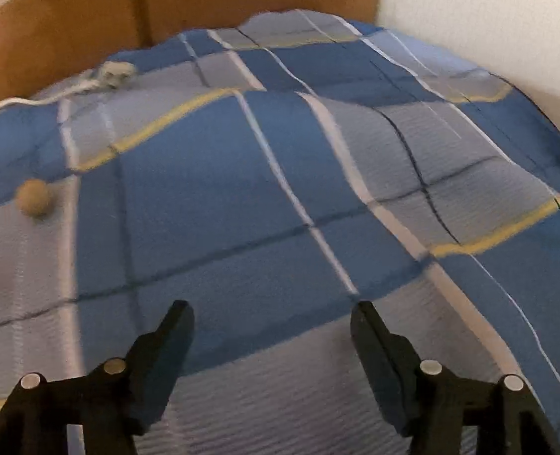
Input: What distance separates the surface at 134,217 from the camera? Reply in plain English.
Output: Along the camera's viewing axis, the surface at 134,217 is 16.0cm out.
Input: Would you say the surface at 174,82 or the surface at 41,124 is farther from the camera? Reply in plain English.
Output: Of the surface at 174,82 and the surface at 41,124, the one with the larger depth is the surface at 174,82.
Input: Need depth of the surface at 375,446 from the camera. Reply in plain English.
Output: Relative to the camera, the surface at 375,446 sits at a depth of 9.3cm.
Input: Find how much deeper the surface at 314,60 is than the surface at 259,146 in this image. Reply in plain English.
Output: The surface at 314,60 sits deeper in the scene than the surface at 259,146, by 10.4cm.
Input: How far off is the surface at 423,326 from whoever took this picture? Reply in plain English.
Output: Looking through the camera, the surface at 423,326 is about 12.1cm away.
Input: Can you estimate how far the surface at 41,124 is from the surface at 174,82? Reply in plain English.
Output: distance from the surface at 174,82 to the surface at 41,124 is roughly 13.2cm
